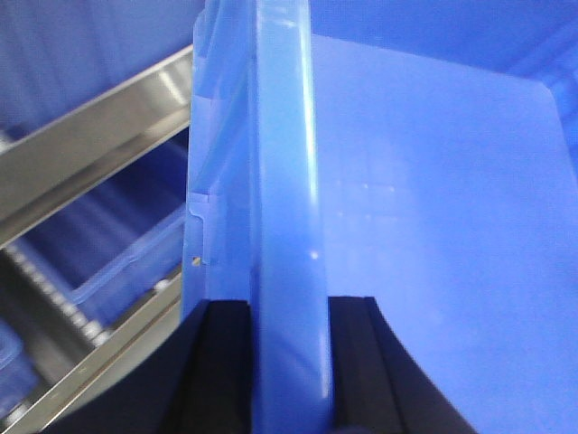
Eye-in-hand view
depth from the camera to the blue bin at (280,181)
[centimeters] 10.2cm.
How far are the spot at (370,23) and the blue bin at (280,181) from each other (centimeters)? 25.2cm.
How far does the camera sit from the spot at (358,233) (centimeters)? 28.4cm.
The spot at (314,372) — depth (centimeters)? 8.3cm.
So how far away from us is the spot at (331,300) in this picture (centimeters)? 9.9cm.
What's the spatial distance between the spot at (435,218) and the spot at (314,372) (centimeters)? 25.0cm.
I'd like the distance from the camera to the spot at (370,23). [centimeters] 31.4cm.
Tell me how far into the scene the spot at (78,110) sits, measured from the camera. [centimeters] 41.1cm.
